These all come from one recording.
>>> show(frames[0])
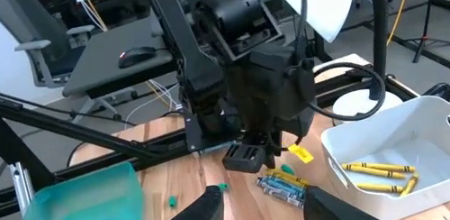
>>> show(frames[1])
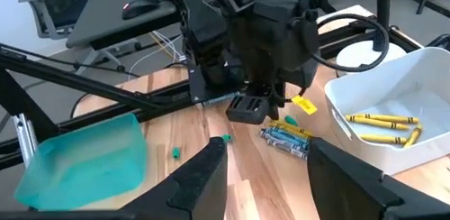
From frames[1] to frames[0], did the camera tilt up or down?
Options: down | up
up
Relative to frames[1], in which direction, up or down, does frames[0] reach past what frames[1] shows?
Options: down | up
up
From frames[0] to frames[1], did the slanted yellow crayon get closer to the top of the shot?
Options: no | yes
yes
